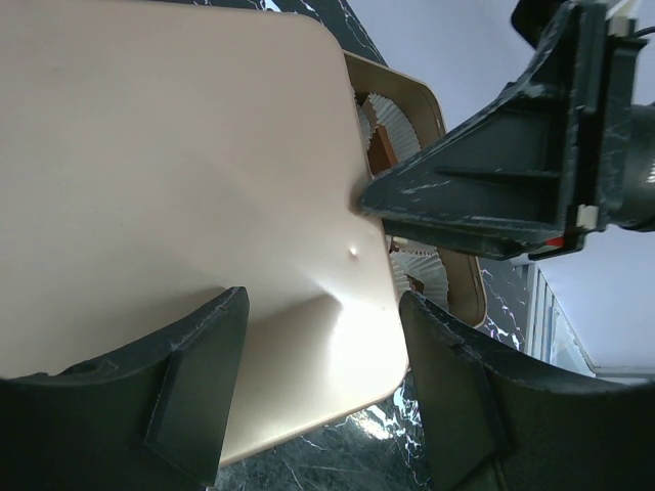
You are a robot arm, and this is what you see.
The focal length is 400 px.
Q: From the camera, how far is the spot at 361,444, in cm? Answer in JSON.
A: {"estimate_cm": 25.9}
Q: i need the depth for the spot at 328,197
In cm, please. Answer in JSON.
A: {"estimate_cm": 17.6}
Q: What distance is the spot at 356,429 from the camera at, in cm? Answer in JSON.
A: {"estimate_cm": 25.8}
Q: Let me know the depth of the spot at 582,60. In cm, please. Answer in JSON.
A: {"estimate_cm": 15.9}
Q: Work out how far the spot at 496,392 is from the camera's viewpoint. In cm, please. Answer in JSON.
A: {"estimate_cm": 6.8}
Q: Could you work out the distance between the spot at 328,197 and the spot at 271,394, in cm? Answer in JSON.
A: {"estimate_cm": 8.4}
